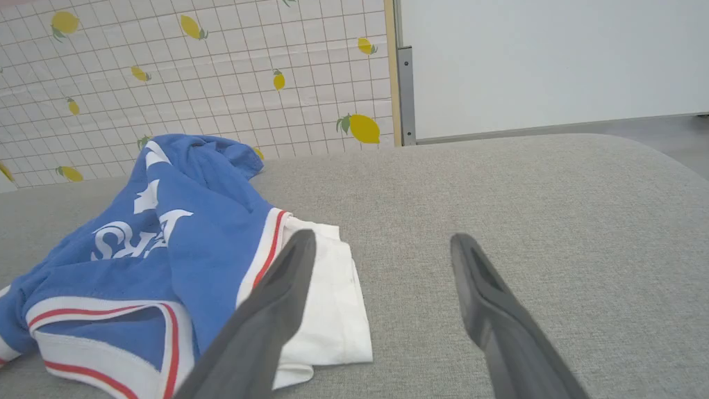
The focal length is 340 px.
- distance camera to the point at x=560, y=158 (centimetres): 38.8
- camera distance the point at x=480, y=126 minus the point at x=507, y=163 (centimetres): 71.9
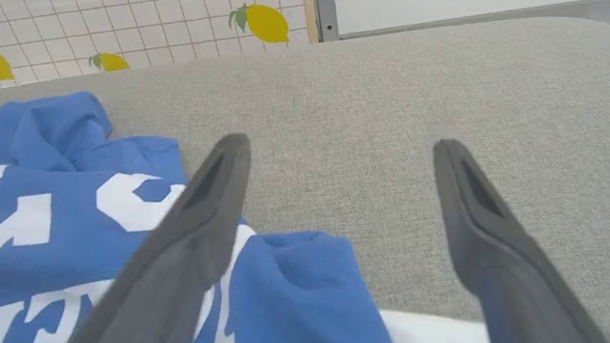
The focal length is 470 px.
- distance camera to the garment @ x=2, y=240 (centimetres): 20.0
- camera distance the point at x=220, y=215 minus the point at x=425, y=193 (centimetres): -17.5
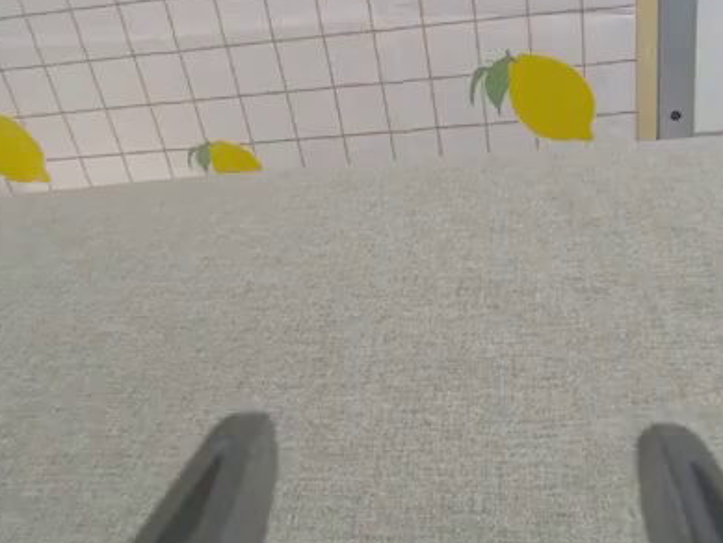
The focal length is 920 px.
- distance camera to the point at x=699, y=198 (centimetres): 33.2
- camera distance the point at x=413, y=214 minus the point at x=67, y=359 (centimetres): 5.6
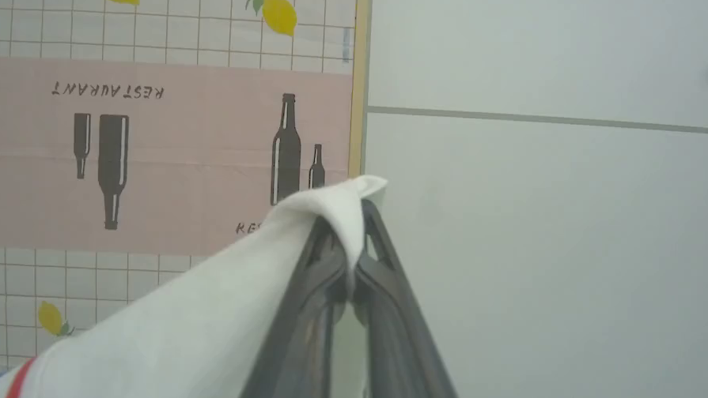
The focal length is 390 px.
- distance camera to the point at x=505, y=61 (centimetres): 71.4
